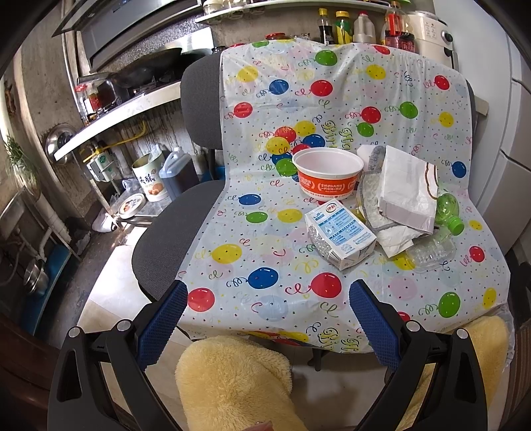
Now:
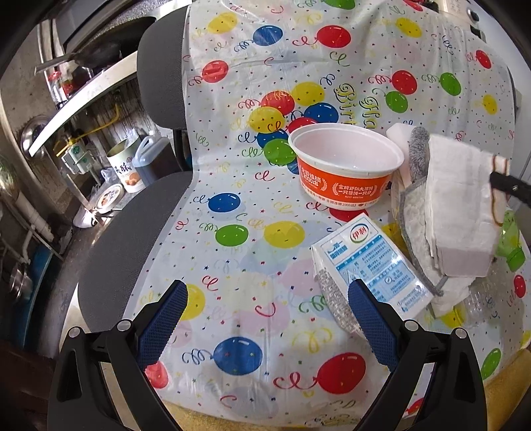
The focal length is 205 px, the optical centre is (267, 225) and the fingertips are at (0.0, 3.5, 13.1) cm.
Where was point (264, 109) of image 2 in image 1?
[276, 138]
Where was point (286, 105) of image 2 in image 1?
[291, 136]
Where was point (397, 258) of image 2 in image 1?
[353, 219]
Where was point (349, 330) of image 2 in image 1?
[327, 256]
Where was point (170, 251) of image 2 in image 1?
[215, 227]
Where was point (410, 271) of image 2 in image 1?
[361, 225]
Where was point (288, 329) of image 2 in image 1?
[293, 261]
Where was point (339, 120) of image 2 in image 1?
[326, 145]
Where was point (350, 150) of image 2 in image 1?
[333, 164]
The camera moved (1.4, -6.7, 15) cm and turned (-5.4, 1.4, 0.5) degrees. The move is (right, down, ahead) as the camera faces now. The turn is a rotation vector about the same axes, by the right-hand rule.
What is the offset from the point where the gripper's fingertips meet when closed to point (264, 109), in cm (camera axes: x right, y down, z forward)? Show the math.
In image 1: (276, 138)
Lens distortion: too large to triangulate
Depth ≈ 27.4 cm
Right of the camera ≈ -0.4 cm
Down from the camera ≈ -17.7 cm
Offset = (right, down, depth) - fingertips = (-0.4, -17.7, 27.4) - (0.0, 3.5, 13.1) = (-0.4, -21.2, 14.3) cm
If I closed now, would that point be between the fingertips? no
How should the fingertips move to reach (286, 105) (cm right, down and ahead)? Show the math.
In image 1: (291, 136)
Lens distortion: too large to triangulate
Depth ≈ 26.3 cm
Right of the camera ≈ 2.9 cm
Down from the camera ≈ -17.7 cm
Offset = (right, down, depth) - fingertips = (2.9, -17.7, 26.3) - (0.0, 3.5, 13.1) = (2.9, -21.2, 13.2) cm
If I closed now, would that point be between the fingertips? no
